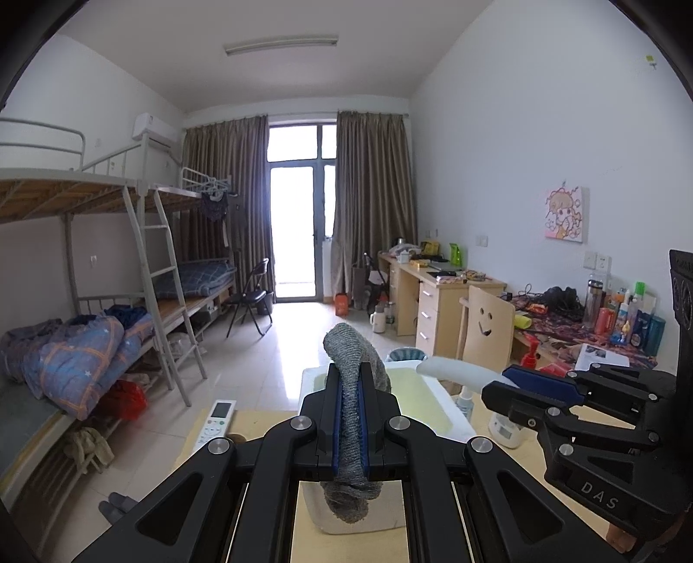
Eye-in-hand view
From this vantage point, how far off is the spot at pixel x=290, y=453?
The depth is 2.6 in.
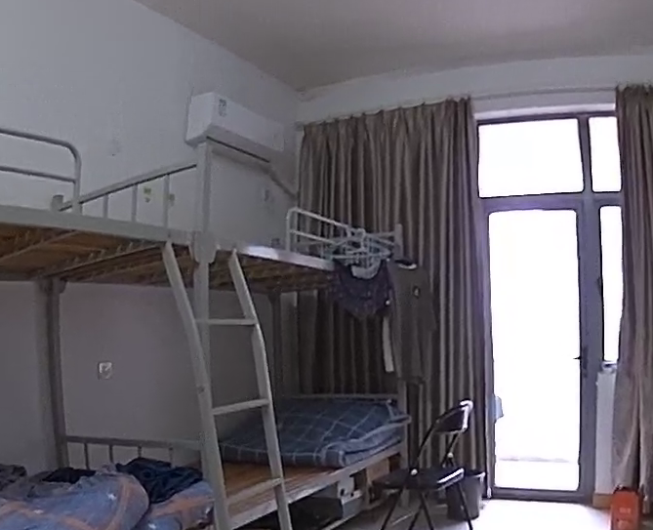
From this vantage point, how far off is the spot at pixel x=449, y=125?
The depth is 157.9 in.
